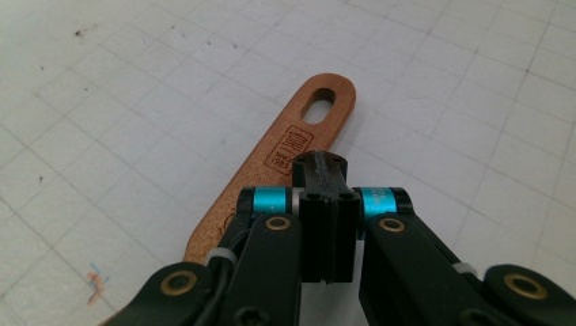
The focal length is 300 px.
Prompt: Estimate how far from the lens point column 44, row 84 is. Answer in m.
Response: It's roughly 0.15 m from the lens.

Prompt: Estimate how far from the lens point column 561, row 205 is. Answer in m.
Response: It's roughly 0.11 m from the lens.

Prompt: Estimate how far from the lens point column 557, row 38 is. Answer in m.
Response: It's roughly 0.15 m from the lens.

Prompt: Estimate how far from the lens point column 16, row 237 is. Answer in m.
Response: It's roughly 0.11 m from the lens.

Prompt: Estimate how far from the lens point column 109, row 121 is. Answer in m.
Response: It's roughly 0.13 m from the lens.

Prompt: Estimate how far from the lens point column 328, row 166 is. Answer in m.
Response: It's roughly 0.09 m from the lens.

